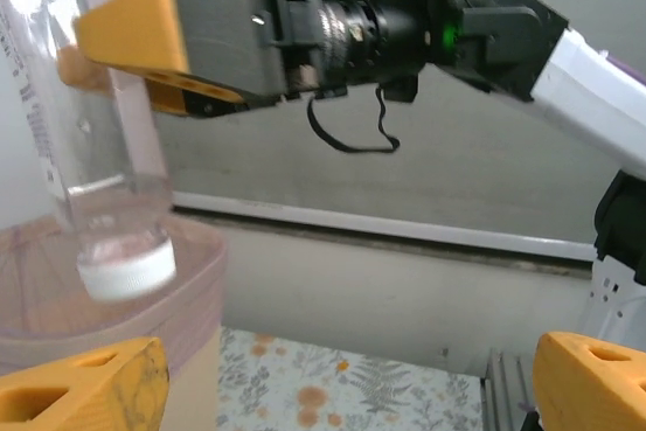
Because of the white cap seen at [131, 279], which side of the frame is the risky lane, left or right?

Left

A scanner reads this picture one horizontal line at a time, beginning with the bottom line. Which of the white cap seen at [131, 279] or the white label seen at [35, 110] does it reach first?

The white cap

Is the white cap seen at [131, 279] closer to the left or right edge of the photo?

Left

